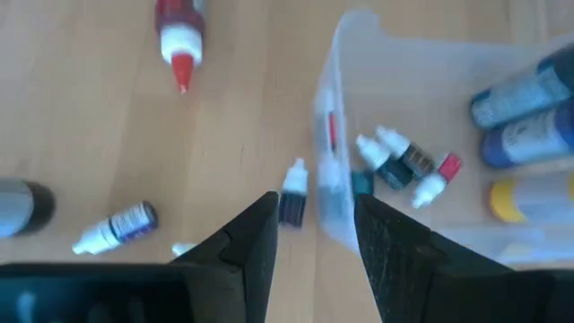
What is the fingertip distance to the small dark bottle at (293, 189) (inches)? Answer in a sentence.
Right now, the small dark bottle at (293, 189) is 4 inches from the gripper tips.
What is the fingertip distance to the small red-labelled bottle at (180, 13) (inches)? Answer in a sentence.
Right now, the small red-labelled bottle at (180, 13) is 7 inches from the gripper tips.
What is the fingertip distance to the purple-labelled small bottle at (534, 139) (inches)? Answer in a sentence.
Right now, the purple-labelled small bottle at (534, 139) is 7 inches from the gripper tips.
